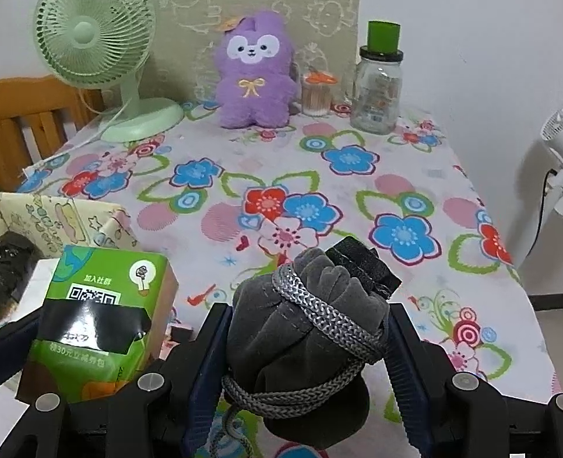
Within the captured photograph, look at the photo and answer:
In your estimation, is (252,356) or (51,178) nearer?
(252,356)

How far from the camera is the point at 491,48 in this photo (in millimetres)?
566

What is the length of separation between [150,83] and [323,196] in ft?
1.651

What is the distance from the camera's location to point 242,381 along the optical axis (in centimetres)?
9.6

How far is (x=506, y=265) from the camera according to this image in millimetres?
334

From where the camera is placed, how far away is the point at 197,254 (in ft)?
1.184

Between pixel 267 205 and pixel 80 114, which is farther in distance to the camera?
pixel 80 114

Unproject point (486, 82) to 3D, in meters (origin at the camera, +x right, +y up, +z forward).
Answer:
(0.422, 0.305, 0.614)

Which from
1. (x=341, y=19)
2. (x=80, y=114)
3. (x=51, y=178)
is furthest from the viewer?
(x=80, y=114)

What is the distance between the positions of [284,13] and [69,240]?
1.782 feet

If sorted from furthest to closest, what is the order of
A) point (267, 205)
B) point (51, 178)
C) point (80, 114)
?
point (80, 114), point (51, 178), point (267, 205)

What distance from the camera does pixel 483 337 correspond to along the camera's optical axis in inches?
10.59

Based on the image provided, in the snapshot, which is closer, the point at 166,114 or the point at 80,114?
the point at 166,114

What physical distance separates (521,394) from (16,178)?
1.181m

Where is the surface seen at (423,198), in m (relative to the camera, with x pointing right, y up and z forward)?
(0.179, 0.038, 0.429)

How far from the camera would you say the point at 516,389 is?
226 millimetres

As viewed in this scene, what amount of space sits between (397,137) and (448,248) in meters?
0.271

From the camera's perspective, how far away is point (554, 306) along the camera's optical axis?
1066mm

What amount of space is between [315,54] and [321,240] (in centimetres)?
43.3

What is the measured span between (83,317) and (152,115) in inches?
22.27

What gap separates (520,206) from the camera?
2.603 ft

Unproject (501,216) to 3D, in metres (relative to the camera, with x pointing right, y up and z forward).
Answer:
(0.579, 0.030, 0.821)

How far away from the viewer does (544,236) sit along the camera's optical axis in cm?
86.1
